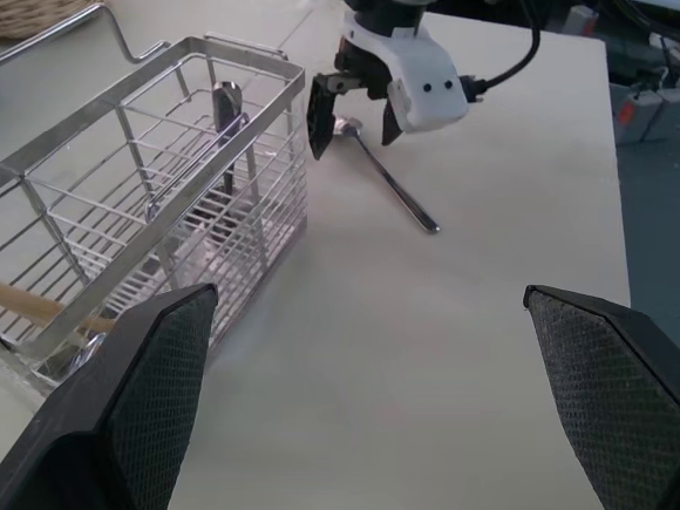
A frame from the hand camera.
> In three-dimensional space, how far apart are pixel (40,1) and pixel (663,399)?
Approximately 65.2 cm.
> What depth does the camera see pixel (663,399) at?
Pixel (663,399) sits about 6.1 cm away.
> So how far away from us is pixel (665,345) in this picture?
Somewhere near 6.9 cm.
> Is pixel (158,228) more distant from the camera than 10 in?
no
